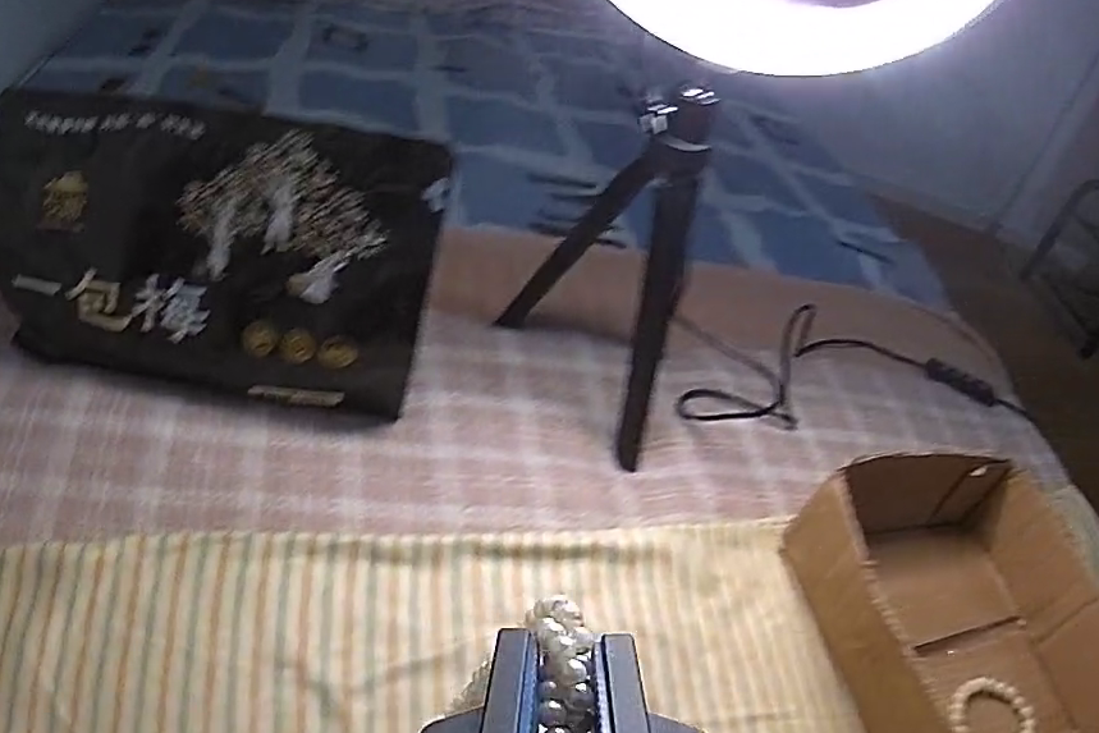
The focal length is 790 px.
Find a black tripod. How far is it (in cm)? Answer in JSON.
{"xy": [679, 124], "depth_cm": 35.8}
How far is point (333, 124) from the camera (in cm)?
31.6
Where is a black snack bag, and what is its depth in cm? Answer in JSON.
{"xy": [232, 251], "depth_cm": 33.8}
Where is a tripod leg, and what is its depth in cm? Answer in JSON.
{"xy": [679, 193], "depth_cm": 37.8}
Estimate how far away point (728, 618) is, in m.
0.377
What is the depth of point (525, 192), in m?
0.657
